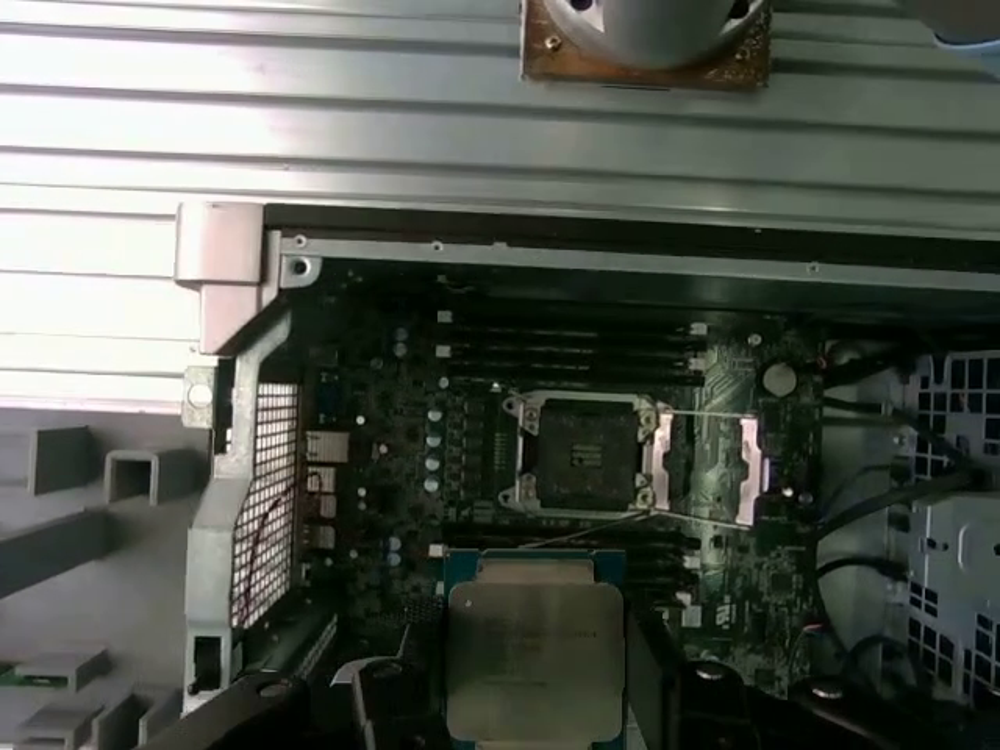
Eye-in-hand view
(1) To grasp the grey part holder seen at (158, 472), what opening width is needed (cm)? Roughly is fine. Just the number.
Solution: 3
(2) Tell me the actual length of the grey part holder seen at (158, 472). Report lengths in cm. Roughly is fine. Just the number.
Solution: 5
